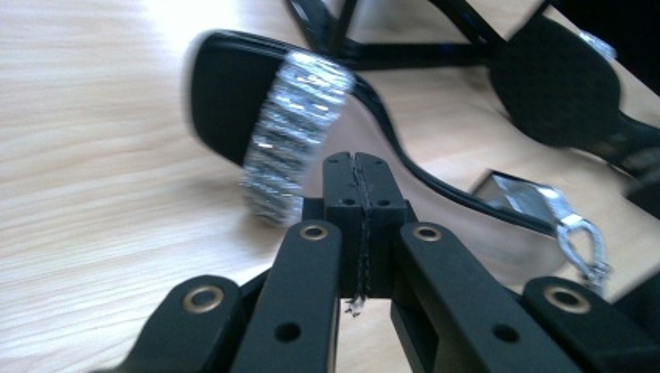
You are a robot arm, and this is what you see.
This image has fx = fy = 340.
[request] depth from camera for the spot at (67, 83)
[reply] 22.4cm
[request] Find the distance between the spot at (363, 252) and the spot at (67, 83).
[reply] 24.4cm
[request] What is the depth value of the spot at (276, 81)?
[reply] 15.7cm
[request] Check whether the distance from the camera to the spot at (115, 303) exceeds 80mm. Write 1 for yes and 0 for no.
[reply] 1
